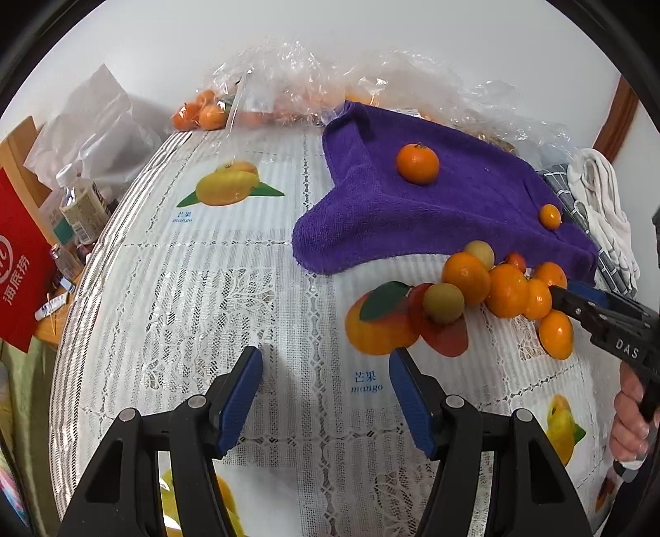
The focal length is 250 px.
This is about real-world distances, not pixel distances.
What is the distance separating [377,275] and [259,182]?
126 mm

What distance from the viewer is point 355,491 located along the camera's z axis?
0.299ft

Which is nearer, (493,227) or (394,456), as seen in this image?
(394,456)

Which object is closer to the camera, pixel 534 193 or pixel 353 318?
pixel 353 318

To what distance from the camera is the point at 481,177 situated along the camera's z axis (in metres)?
0.266

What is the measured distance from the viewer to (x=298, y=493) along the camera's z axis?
0.088m

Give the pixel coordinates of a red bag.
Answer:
[21,256]

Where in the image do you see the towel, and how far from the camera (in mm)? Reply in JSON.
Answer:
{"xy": [432, 206], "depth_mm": 150}

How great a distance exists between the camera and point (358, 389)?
12.0 centimetres

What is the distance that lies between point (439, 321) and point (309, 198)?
0.433ft

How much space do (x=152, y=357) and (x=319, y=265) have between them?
111 mm

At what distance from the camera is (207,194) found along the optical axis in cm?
18.3

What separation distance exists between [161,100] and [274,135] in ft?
0.977

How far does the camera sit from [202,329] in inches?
4.95

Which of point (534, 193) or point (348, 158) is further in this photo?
point (534, 193)

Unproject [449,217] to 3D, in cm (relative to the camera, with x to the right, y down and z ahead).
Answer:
(8.3, -4.6, 15.3)

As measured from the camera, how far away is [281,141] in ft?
0.787

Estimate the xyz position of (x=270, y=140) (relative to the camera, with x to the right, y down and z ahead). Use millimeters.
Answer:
(-61, -159, 239)

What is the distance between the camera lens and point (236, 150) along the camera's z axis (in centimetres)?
22.2
